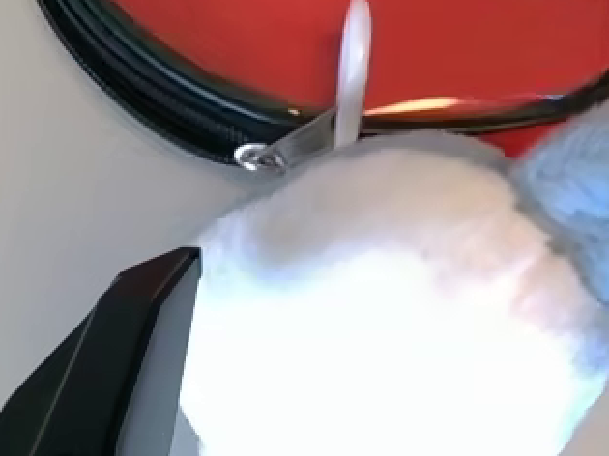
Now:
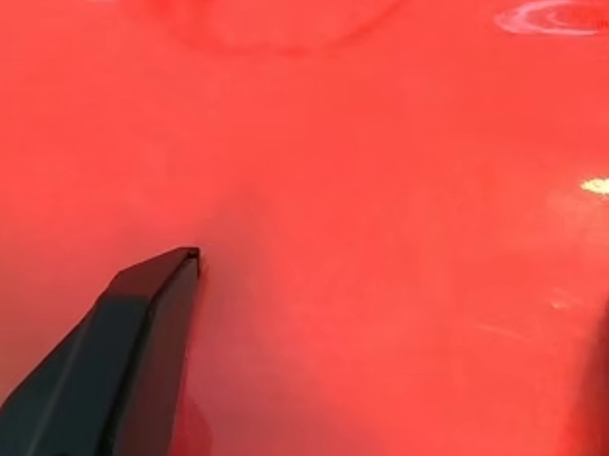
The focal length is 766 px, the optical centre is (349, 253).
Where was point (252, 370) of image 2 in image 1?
[304, 43]
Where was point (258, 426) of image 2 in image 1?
[306, 76]
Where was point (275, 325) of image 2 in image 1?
[320, 18]
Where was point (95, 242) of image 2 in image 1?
out of view
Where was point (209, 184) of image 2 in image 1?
out of view
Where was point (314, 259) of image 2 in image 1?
out of view
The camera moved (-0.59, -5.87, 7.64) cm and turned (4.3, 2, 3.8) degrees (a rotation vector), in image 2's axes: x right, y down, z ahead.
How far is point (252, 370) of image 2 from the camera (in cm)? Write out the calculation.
In image 1: (304, 43)
Lens distortion: small
Corrected for the turn = (304, 43) rotated by (-4.3, -2, -3.8) degrees = (266, 107)
Shift in y = 107 - 370 = -263 px
Pixels from centre = 107 - 253 = -146 px
Depth = (focal length * move down - pixels from centre * move ahead) / shift = (766 * (-5.87) - (-146) * 7.64) / (-263) = (-4496.42 - (-1115.44)) / (-263) = -3380.98 / (-263) = 12.9 cm
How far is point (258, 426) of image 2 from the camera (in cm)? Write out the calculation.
In image 1: (306, 76)
Lens distortion: small
Corrected for the turn = (306, 76) rotated by (-4.3, -2, -3.8) degrees = (270, 139)
Shift in y = 139 - 426 = -287 px
Pixels from centre = 139 - 253 = -114 px
Depth = (focal length * move down - pixels from centre * move ahead) / shift = (766 * (-5.87) - (-114) * 7.64) / (-287) = (-4496.42 - (-870.96)) / (-287) = -3625.46 / (-287) = 12.6 cm
